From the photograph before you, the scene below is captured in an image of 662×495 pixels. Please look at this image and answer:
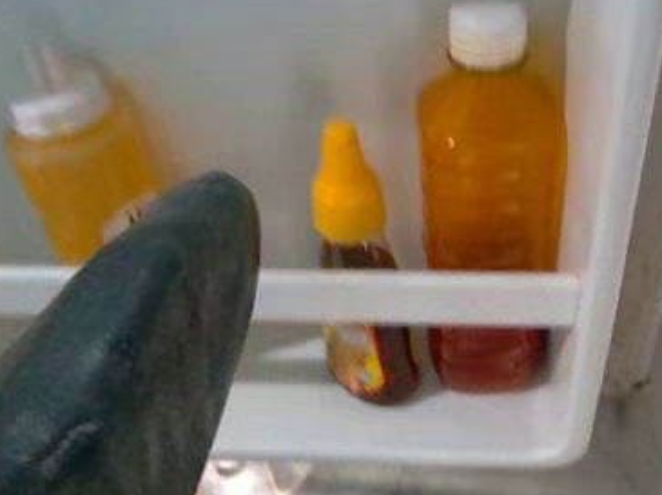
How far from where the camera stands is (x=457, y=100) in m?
0.282

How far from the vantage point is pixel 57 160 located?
31.8 cm

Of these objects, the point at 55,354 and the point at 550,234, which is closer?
the point at 55,354

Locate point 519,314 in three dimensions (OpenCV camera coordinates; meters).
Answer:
(0.076, 0.027, 0.293)

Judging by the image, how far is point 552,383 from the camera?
35.1 centimetres

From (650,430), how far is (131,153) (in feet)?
1.818

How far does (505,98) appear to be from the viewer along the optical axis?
0.275m

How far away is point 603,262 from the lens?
0.870ft

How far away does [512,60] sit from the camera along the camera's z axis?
10.61 inches

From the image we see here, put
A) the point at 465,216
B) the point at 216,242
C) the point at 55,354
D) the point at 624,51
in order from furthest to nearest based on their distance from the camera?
the point at 465,216 → the point at 624,51 → the point at 216,242 → the point at 55,354

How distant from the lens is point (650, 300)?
1.208ft

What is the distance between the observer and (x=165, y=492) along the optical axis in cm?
7.0

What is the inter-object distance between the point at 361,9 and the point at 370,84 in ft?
0.116

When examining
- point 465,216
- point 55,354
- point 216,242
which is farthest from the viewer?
point 465,216

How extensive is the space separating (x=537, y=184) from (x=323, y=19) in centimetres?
11.1

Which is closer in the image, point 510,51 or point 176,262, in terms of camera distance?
point 176,262

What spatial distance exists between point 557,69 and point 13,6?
0.226 meters

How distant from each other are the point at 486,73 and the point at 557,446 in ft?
0.592

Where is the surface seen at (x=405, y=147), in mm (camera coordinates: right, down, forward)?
(34, -46, 335)

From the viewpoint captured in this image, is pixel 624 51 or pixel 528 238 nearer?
pixel 624 51

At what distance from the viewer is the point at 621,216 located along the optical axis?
0.828 ft

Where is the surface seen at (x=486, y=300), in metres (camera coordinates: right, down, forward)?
(0.062, 0.021, 0.290)

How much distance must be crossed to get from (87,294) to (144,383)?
10mm
